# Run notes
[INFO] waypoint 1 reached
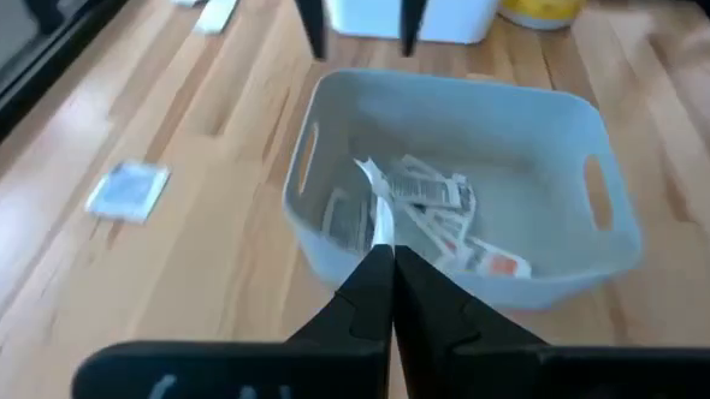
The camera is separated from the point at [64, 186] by 32 centimeters.
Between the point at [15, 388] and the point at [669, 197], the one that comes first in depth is the point at [15, 388].
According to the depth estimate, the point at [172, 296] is 27 centimeters from the camera.
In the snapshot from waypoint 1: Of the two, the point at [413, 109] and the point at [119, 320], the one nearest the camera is the point at [119, 320].
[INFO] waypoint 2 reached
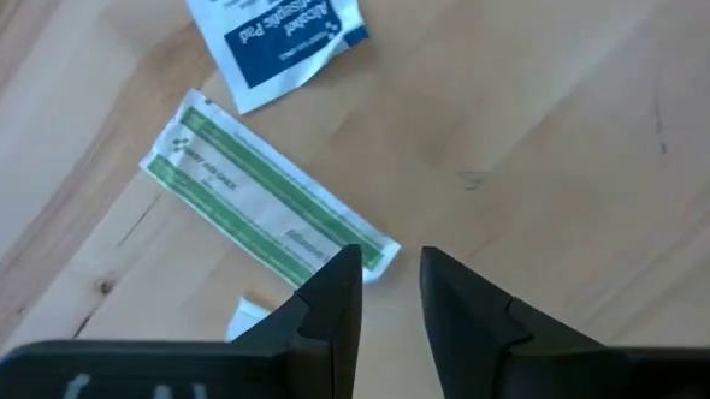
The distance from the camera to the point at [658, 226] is 12 centimeters.
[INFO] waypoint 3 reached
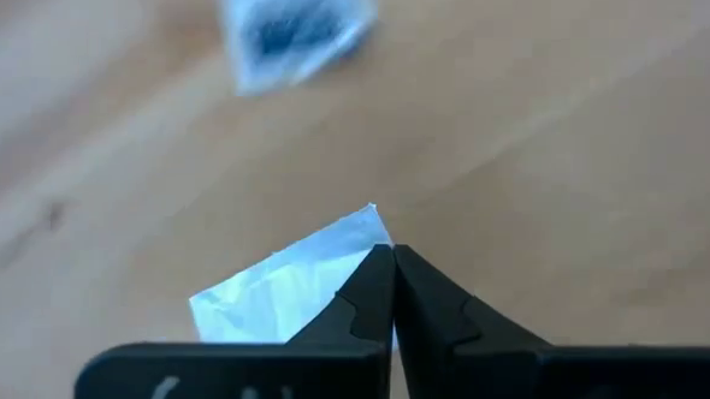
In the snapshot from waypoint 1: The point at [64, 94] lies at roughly 38 centimeters from the camera.
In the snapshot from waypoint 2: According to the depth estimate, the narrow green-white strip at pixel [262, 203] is 14 centimeters from the camera.
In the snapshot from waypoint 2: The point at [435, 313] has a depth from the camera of 9 centimeters.
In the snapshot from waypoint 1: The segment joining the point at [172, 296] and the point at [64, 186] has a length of 14 centimeters.
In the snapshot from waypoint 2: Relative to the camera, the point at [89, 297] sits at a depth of 15 centimeters.
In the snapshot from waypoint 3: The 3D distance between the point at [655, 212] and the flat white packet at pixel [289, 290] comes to 13 centimeters.
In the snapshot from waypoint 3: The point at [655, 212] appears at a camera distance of 13 centimeters.
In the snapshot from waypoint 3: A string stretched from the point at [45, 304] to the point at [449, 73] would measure 18 centimeters.
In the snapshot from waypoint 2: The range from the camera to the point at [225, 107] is 13 centimeters.
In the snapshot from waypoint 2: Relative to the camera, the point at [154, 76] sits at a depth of 13 centimeters.
